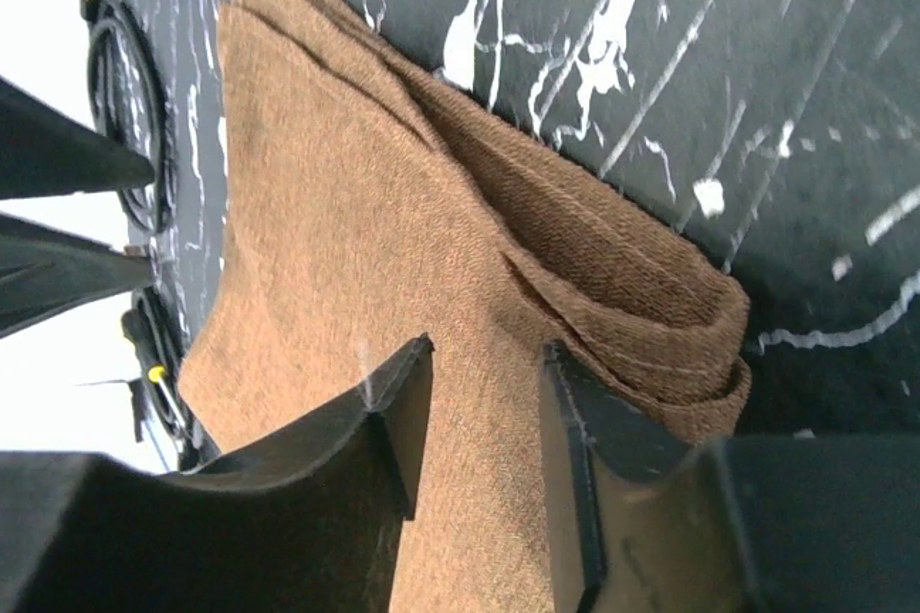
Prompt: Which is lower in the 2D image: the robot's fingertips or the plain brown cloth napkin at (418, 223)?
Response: the robot's fingertips

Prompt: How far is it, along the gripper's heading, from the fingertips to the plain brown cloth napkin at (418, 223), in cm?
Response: approx. 4.4 centimeters

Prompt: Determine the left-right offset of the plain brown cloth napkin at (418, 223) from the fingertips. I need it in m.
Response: left by 0.019 meters

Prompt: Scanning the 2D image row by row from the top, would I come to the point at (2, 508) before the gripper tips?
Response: no

